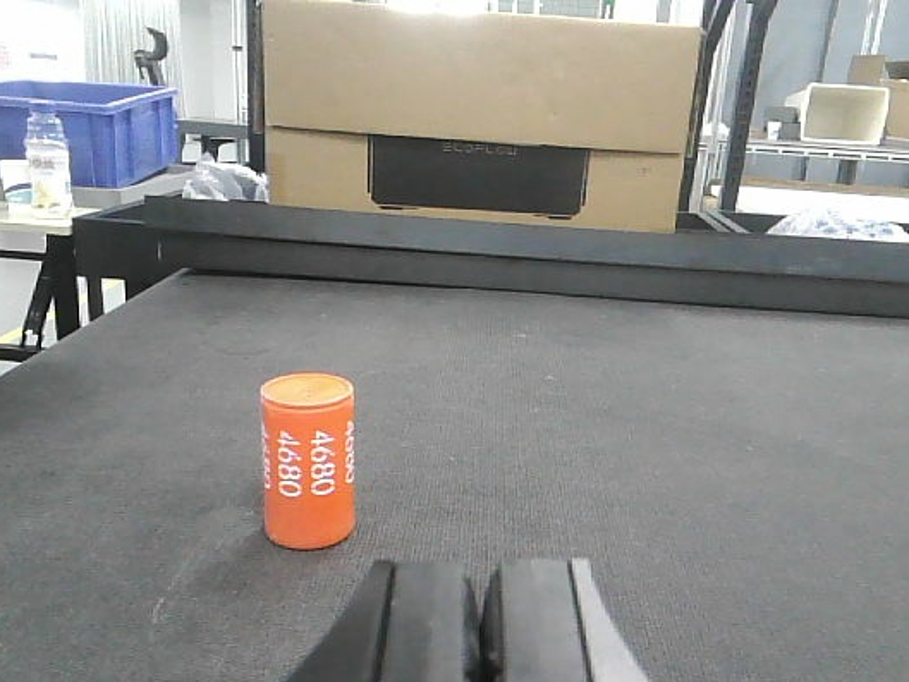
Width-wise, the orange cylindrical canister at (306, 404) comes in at 4.2cm.
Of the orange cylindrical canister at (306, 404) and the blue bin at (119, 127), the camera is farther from the blue bin.
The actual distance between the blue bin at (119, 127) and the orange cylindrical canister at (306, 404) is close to 118.6cm.
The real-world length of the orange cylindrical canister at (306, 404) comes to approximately 8.6cm.
